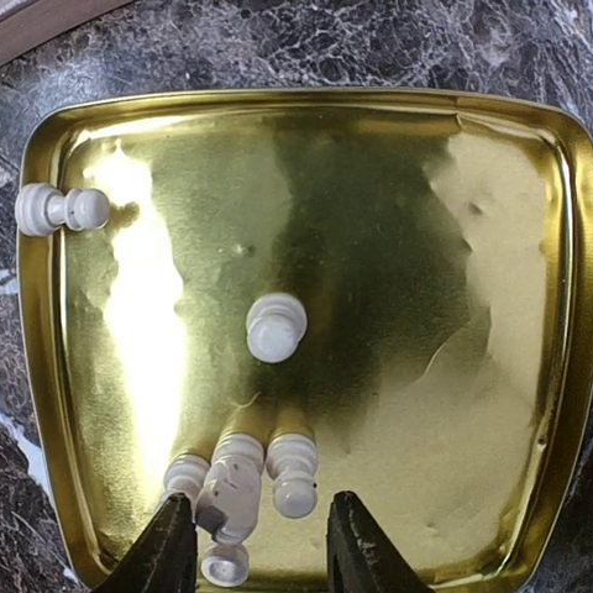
- Before grasping the pawn at x=42, y=209, what lateral and vertical alignment move is needed?
- 6.3cm left, 6.3cm up
- Where does the gold tray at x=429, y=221 sit, left or right, with respect to the gripper?
- right
- How far does the hand need to go straight ahead to be even with the gold tray?
- 5.0cm
